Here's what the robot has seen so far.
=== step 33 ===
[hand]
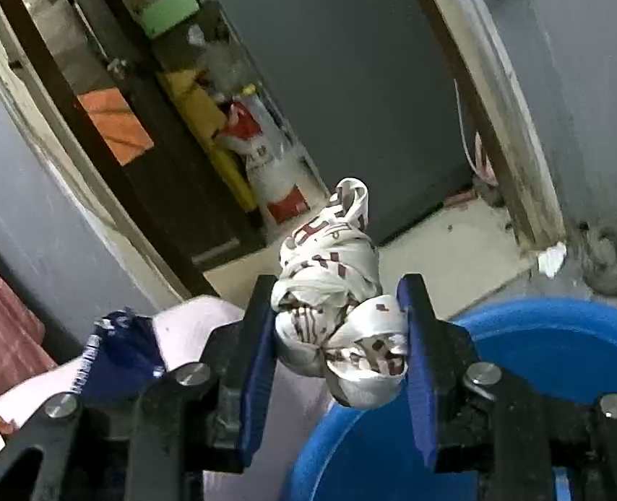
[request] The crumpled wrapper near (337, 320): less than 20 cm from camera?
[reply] Yes.
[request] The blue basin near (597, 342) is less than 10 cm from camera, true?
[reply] No.
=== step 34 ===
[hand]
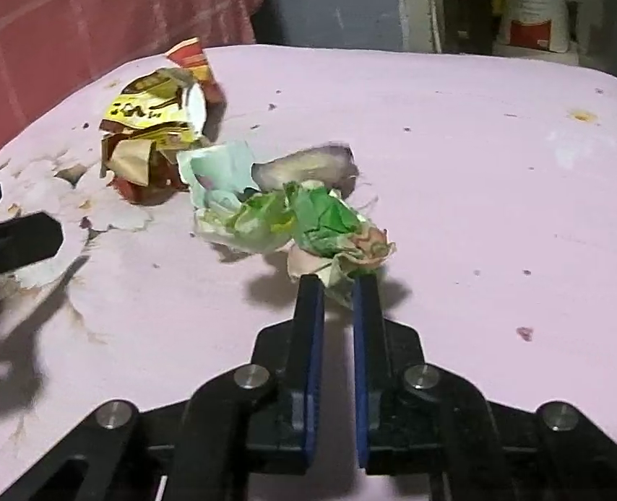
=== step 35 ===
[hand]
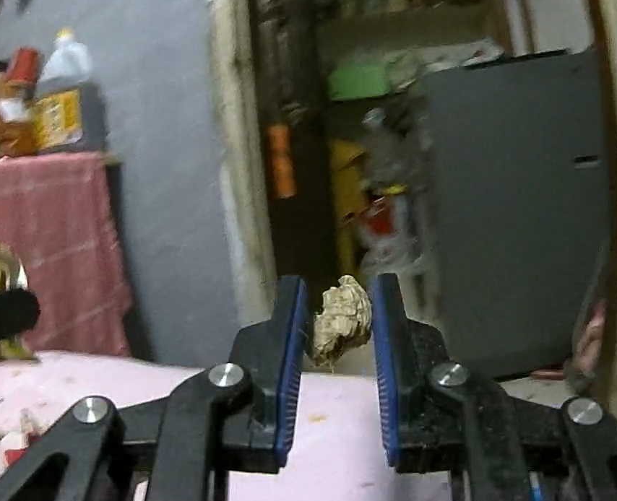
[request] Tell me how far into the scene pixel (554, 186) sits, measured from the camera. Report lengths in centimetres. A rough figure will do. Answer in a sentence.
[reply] I'd say 97 cm.
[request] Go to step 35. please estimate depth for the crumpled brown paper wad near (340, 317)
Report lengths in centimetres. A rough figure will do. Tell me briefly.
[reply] About 12 cm from the camera.
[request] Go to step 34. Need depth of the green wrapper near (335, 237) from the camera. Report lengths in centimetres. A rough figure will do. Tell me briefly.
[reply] 12 cm.
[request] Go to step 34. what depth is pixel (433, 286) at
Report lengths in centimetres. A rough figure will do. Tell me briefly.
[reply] Looks like 14 cm.
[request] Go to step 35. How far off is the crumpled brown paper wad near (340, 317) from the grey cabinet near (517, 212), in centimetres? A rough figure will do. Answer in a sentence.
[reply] They're about 102 cm apart.
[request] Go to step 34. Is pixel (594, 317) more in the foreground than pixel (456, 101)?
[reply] Yes.
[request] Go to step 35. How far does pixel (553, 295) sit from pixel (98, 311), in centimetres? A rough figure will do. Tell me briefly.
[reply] Best guess: 104 cm.
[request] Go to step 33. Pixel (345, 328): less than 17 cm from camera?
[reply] Yes.
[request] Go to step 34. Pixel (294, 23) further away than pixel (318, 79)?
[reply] Yes.
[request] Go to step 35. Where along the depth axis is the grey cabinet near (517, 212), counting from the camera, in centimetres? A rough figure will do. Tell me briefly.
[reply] Somewhere near 100 cm.
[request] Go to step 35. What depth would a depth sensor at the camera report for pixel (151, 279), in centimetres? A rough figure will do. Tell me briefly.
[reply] About 82 cm.
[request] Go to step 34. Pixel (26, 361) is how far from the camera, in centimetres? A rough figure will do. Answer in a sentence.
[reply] It's roughly 14 cm from the lens.
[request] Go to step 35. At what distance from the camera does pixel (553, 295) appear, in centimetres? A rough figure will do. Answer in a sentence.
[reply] It's about 103 cm away.
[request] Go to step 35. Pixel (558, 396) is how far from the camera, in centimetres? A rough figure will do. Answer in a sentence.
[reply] It's 100 cm away.
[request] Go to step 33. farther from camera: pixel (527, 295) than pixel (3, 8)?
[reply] Yes.
